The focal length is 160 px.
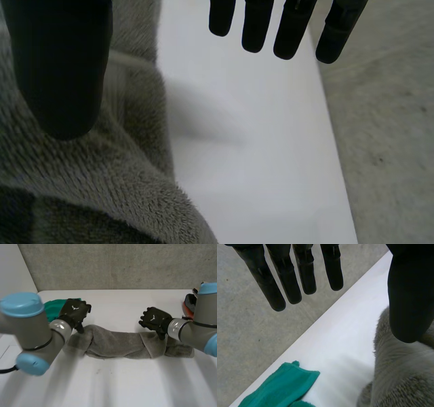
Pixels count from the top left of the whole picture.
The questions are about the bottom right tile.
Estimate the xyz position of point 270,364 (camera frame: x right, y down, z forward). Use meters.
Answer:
(-0.212, 0.152, 0.623)

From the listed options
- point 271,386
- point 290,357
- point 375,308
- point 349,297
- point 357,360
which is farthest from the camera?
point 349,297

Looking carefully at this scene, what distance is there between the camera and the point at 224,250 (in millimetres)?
528

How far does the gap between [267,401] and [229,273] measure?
445mm

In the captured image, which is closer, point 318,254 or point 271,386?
point 271,386

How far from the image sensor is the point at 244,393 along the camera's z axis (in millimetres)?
575

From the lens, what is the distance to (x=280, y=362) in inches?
22.64

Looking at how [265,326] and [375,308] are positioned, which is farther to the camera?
[265,326]

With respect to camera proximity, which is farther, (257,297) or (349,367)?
(257,297)

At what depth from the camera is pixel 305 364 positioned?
0.43m

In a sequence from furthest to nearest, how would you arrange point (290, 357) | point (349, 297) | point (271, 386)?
point (349, 297), point (290, 357), point (271, 386)

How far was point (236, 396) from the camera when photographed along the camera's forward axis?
58.2cm

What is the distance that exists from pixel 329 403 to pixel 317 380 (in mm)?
75

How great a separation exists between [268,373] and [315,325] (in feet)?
0.81

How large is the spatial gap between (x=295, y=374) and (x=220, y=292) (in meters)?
0.38

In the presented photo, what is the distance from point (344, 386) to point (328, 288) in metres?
0.50

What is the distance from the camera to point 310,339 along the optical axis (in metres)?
0.55

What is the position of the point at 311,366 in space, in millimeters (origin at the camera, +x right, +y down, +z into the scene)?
(-35, 103, 404)

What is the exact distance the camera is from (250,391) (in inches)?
21.82

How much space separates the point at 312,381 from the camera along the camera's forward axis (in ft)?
1.13

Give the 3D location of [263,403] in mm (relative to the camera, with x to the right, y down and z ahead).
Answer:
(-121, 153, 310)

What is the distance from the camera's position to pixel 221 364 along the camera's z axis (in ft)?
1.82

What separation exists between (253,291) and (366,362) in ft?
1.57
